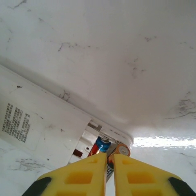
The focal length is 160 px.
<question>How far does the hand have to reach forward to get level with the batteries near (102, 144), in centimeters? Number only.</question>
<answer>1.8</answer>
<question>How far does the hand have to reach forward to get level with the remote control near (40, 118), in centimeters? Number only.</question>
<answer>2.5</answer>
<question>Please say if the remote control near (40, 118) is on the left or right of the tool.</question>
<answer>left</answer>
